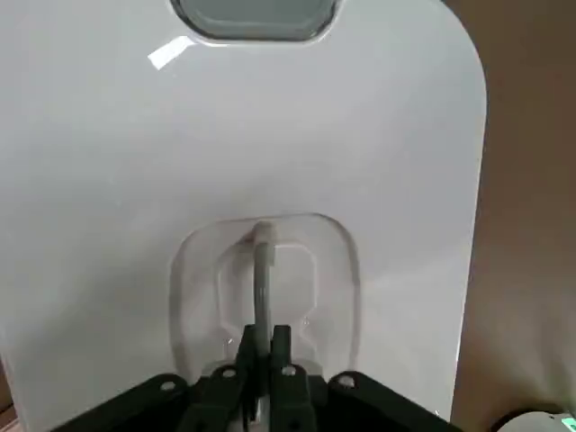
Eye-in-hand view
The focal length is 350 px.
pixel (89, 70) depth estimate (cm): 13.5
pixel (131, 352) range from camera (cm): 16.1
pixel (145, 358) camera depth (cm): 16.4
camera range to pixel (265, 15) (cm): 14.2
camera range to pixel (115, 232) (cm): 14.9
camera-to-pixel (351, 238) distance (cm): 17.0
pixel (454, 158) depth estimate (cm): 16.7
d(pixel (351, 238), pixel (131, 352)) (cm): 11.7
